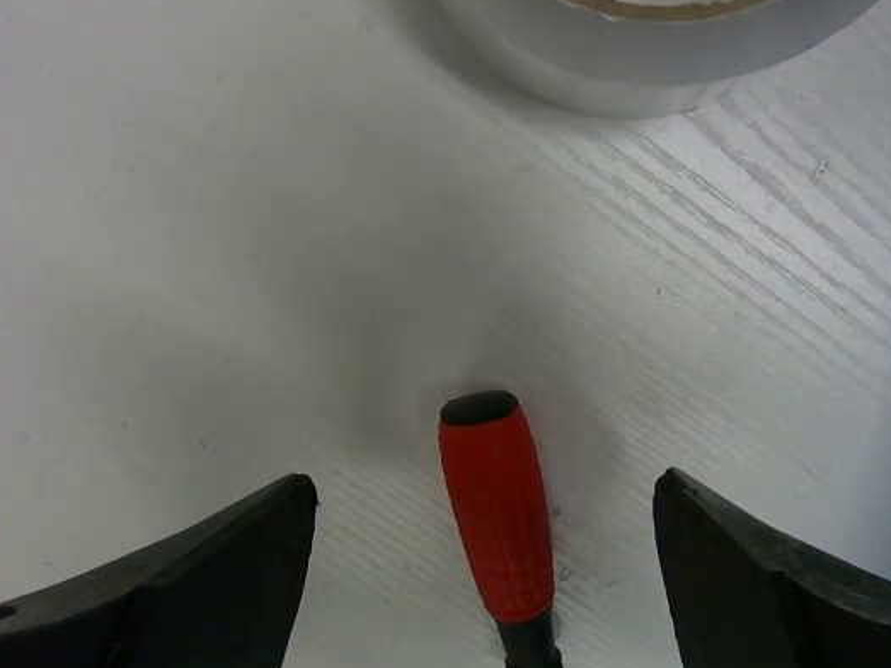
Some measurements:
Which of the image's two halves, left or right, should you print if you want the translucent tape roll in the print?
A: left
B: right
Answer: B: right
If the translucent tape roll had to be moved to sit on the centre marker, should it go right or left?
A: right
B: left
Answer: B: left
